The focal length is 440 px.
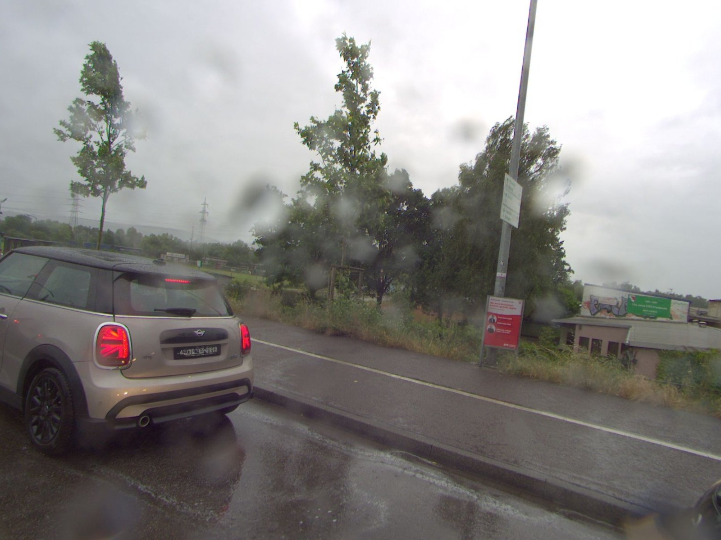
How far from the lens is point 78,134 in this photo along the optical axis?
16.5m

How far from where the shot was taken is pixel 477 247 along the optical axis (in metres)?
32.9

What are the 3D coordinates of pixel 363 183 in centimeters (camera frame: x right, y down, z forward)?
(8, -196, 1050)

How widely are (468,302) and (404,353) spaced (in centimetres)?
2902

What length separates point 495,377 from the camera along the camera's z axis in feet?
23.8

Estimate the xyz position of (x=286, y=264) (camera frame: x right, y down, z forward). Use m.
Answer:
(-6.99, -0.45, 42.67)

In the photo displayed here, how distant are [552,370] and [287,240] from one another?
125 ft

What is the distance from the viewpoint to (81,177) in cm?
1727

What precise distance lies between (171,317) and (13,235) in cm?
2152

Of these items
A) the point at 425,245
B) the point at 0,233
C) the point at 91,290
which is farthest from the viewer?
the point at 425,245

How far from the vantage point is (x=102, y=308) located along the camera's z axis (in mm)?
3244

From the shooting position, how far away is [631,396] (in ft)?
22.7

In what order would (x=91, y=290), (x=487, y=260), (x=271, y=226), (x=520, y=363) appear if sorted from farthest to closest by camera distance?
(x=271, y=226) → (x=487, y=260) → (x=520, y=363) → (x=91, y=290)

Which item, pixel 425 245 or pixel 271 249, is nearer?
pixel 425 245

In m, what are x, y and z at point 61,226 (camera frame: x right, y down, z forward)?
(-13.93, -1.96, 21.06)

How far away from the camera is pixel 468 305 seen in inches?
1421

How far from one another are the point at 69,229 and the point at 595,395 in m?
23.0

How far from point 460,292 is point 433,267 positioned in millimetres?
9454

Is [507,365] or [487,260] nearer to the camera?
[507,365]

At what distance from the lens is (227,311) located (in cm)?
400

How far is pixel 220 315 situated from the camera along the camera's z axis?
3.92 m

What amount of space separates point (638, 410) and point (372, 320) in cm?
529

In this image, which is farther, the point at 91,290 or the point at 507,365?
the point at 507,365
